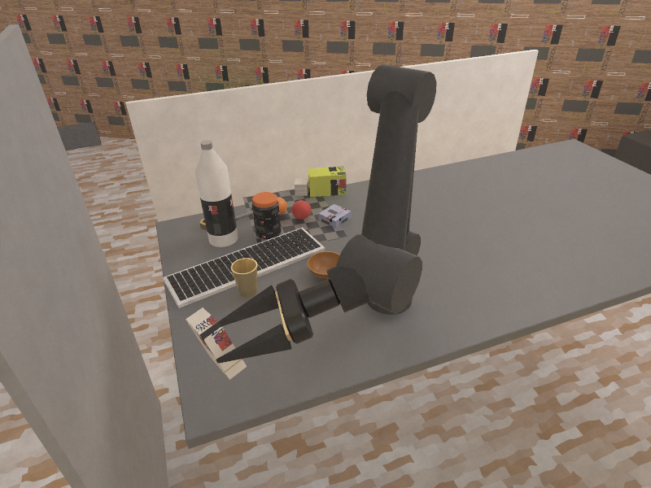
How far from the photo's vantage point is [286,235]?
138.4 cm

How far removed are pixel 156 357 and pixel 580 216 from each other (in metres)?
1.87

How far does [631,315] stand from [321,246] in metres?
1.90

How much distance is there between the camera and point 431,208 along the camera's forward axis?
1520mm

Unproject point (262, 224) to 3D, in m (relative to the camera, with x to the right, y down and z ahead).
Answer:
(-0.186, -0.059, 1.357)

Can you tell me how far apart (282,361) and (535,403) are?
140.6cm

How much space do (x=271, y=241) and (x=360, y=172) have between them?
32.93 inches

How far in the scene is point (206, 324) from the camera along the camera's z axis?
0.65 meters

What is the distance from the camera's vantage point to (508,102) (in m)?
2.15

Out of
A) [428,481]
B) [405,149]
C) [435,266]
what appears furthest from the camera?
[428,481]

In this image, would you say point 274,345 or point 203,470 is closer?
point 274,345

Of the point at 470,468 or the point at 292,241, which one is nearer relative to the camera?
the point at 292,241

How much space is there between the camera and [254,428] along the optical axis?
1868 mm

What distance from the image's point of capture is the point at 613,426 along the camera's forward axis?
184.0 cm

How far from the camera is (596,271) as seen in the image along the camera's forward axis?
48.78 inches

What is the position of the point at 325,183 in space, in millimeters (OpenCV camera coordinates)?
(-1, -207, 1574)

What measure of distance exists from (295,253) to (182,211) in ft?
2.49

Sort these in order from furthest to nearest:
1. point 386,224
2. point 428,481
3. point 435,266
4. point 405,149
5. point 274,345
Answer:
point 428,481 > point 435,266 > point 405,149 > point 386,224 > point 274,345

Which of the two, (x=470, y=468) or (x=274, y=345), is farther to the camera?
(x=470, y=468)

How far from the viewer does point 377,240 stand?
2.204 ft

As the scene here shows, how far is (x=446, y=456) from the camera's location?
69.01 inches

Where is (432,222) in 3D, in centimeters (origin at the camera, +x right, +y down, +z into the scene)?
(33.7, -6.8, 145.2)

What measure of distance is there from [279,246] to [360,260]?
70.4 centimetres
